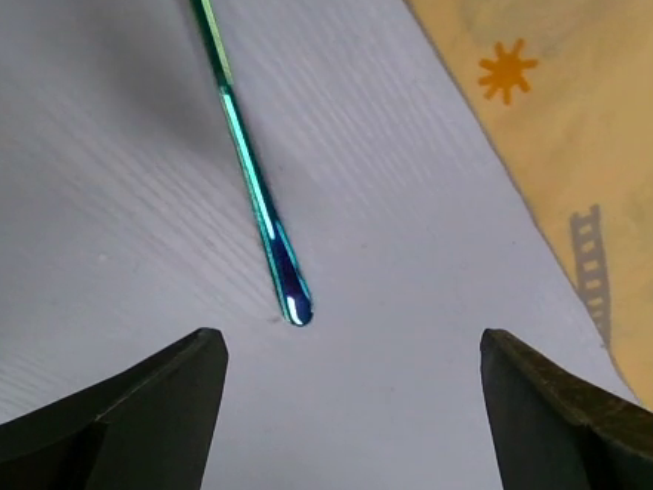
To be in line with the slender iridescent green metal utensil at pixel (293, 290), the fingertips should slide 2.2 centimeters left.
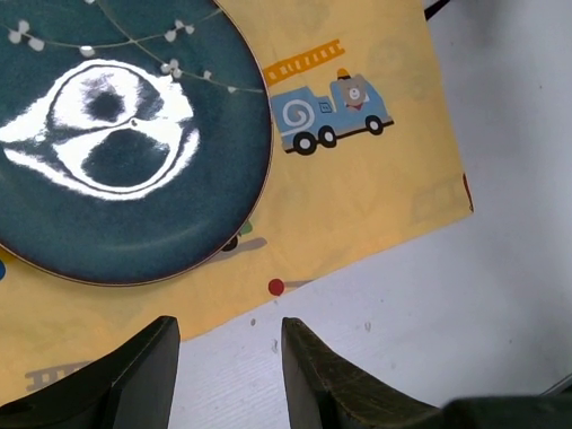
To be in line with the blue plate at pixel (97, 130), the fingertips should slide 9.1 centimeters left.
